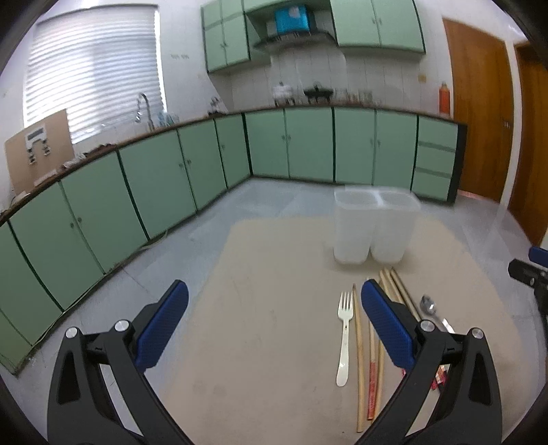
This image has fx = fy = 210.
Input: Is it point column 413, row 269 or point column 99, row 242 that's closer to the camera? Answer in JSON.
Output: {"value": "point column 413, row 269"}
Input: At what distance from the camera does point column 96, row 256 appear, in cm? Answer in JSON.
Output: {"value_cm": 95.7}
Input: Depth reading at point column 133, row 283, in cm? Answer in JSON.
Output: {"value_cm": 104.5}
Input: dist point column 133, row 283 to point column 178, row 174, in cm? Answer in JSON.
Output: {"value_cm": 83.7}
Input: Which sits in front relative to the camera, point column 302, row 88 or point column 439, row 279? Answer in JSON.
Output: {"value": "point column 439, row 279"}
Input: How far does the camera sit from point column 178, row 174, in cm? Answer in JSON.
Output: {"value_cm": 142.1}
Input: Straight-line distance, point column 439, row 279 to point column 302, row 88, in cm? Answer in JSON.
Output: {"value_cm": 239.7}
